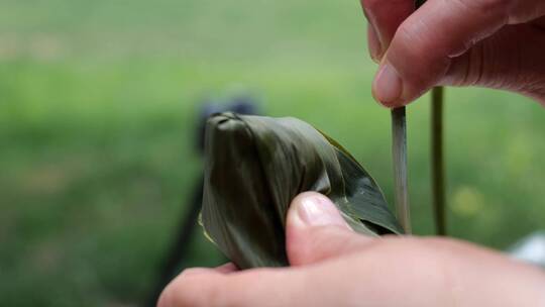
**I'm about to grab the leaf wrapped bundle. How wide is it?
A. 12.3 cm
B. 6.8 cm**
B

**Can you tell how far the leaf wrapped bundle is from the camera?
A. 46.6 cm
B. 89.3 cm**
A

